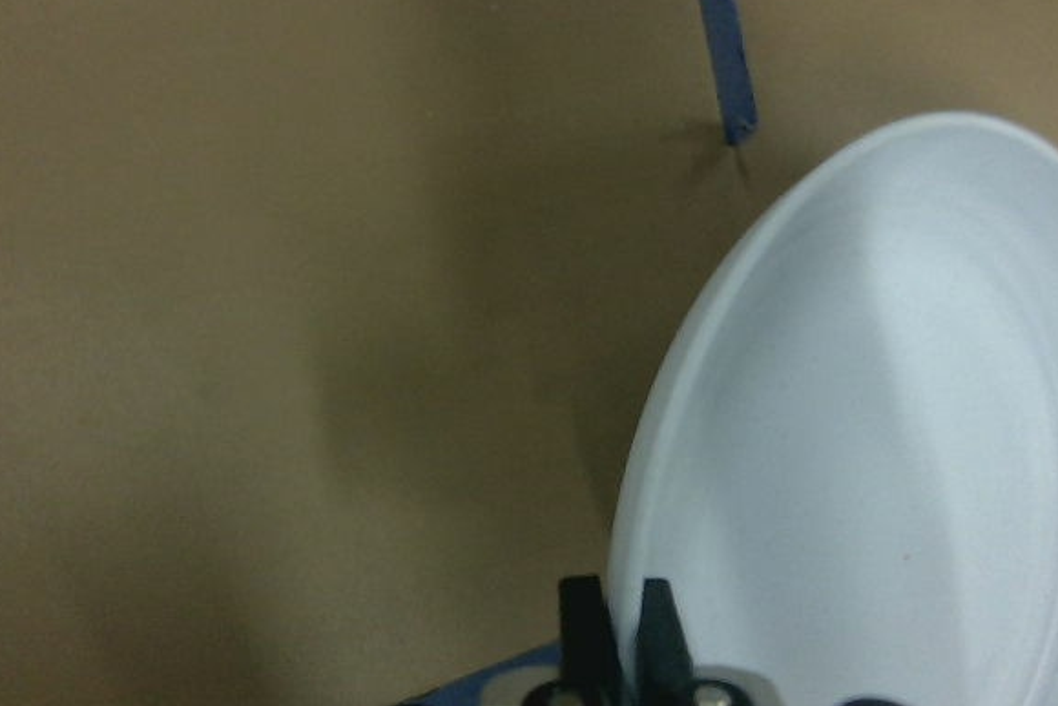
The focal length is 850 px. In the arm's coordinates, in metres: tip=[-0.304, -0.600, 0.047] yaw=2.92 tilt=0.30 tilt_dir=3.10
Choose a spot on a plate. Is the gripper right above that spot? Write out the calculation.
Plate: at (876, 489)
Spot straight below the gripper: (537, 549)
Error right in the picture ≈ 0.088 m
Error up in the picture ≈ 0.012 m
Picture right, in the arm's axes = (cos(yaw), sin(yaw)) = (cos(2.92), sin(2.92)) = (-0.976, 0.220)
Picture up, in the arm's axes = (-sin(yaw), cos(yaw)) = (-0.220, -0.976)
Move = error right * picture right + error up * picture up = 0.088 * (-0.976, 0.220) + 0.012 * (-0.220, -0.976) = (-0.089, 0.008) m
Target = tip + move = (-0.304, -0.600) + (-0.089, 0.008) = (-0.393, -0.592) m
Length of the move = sqrt((-0.089)^2 + 0.008^2) = 0.089 m
Lined up (within 0.02 m)? 0.089 >= 0.02, so no
